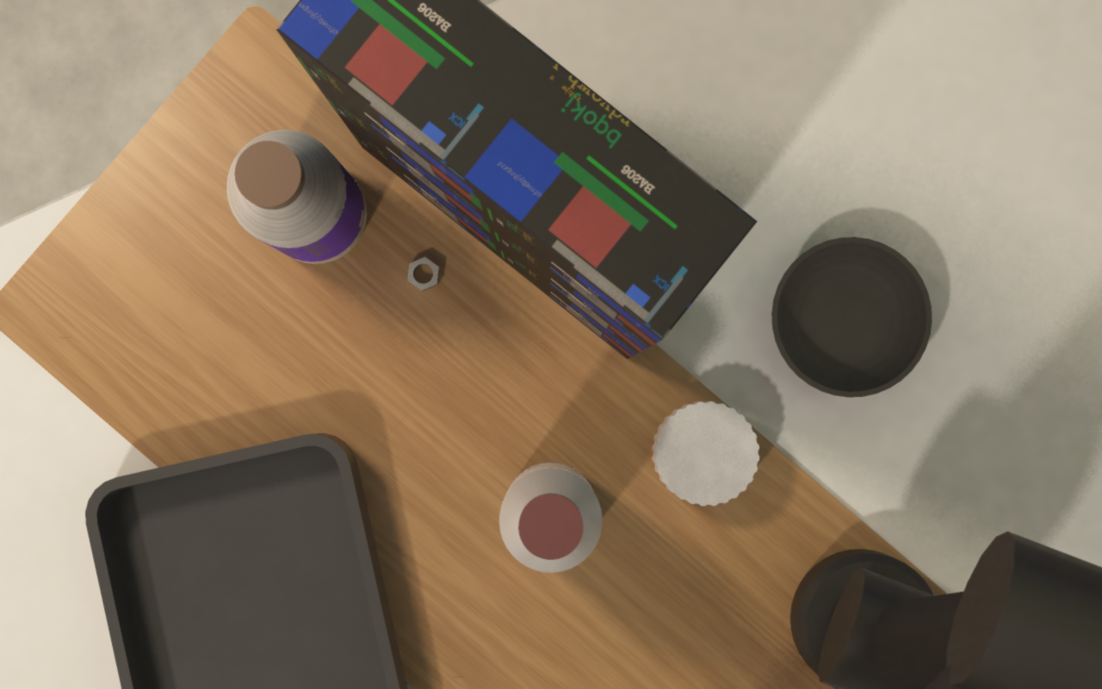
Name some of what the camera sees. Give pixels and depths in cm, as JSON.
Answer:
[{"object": "nut", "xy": [418, 263], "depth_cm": 95.3}, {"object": "bowl", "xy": [851, 317], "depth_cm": 96.0}]

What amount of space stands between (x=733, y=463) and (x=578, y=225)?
0.308 metres

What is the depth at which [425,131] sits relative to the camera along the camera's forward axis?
656 mm

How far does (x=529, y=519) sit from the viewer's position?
0.813 m

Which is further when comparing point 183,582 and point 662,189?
point 183,582

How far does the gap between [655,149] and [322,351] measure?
35.4 cm

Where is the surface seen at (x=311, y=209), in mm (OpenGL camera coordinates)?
(-113, 63, -830)

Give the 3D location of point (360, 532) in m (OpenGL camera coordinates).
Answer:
(-0.100, -0.098, -0.922)

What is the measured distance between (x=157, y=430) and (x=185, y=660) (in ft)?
0.410

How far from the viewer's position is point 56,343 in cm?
96.0

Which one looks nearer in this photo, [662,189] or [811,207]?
[662,189]

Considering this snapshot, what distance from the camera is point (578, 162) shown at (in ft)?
2.150

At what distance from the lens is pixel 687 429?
93.0 centimetres

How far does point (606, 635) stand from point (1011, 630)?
15.30 inches

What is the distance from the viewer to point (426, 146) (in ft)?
2.150

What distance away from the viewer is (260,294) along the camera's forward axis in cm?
96.1

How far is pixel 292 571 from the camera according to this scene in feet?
3.128

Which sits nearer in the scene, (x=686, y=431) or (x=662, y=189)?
(x=662, y=189)
